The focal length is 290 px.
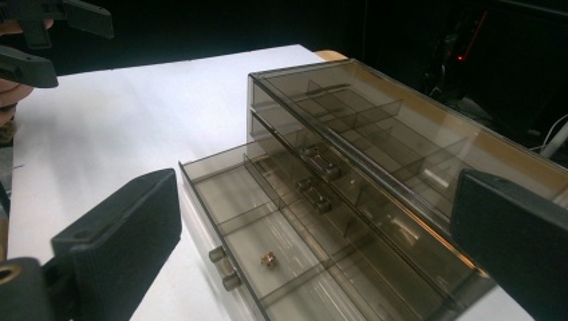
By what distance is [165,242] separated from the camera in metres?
0.08

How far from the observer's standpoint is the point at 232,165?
31.2cm

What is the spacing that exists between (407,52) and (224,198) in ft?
5.08

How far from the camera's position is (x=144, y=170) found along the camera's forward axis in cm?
30.9

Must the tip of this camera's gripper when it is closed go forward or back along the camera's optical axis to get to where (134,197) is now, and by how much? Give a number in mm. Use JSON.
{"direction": "back", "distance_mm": 42}

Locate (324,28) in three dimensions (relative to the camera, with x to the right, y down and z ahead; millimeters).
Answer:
(188, -600, 1322)

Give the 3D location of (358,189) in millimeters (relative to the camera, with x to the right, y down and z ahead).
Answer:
(48, 19, 188)

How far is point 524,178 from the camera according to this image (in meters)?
0.20

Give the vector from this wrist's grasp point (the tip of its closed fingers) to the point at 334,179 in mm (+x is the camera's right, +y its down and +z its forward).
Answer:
(26, 7, 87)

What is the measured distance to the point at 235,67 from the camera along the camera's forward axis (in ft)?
1.76

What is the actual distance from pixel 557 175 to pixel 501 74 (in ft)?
5.90

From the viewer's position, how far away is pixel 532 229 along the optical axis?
0.07 meters

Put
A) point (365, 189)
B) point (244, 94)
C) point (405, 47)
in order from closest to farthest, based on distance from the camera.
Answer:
point (365, 189) → point (244, 94) → point (405, 47)

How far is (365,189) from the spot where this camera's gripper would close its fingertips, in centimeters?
8.3

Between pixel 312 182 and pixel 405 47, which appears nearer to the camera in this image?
pixel 312 182

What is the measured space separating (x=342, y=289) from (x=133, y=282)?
189 millimetres

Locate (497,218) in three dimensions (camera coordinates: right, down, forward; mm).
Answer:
(54, 15, 73)

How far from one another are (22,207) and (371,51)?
5.391ft

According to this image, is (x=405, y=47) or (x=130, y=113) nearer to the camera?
(x=130, y=113)

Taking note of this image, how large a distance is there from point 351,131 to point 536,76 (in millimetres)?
1685

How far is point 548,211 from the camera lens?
64 millimetres

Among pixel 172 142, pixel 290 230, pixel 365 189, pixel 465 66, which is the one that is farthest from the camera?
pixel 465 66

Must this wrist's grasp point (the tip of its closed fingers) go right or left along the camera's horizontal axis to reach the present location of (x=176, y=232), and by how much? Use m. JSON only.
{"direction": "left", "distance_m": 0.041}

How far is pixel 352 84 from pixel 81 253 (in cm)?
31.6

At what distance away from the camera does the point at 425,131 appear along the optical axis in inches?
10.64

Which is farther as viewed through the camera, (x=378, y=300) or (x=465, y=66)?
(x=465, y=66)

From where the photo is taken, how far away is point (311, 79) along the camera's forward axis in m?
0.30
